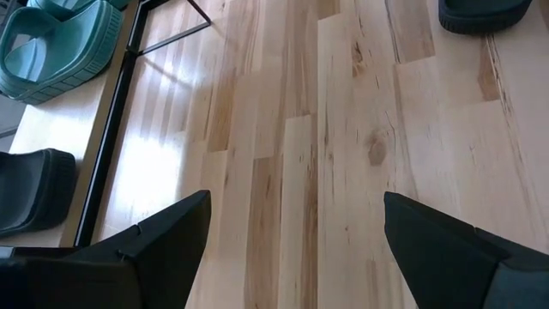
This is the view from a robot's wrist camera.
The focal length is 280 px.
Along the hand's own axes, what displacement gets it to the teal slide at <48, 65>, in m? Answer in a sentence. -> 0.32m to the left, 0.04m up and 0.29m forward to get there.
Looking down from my wrist, is the black slide at <467, 16> off to my left? Write 1 for yes and 0 for no. -> 0
In the end effector frame, what up/down move lines me up with the black slide at <467, 16>, in m? Tell me briefly. -> Target offset 0.09m up.
Ignoring left-right and up-down, how far ahead of the fingers along the gripper's axis is the black slide at <467, 16>, in m? Tell me briefly. -> 0.20m in the pointing direction.
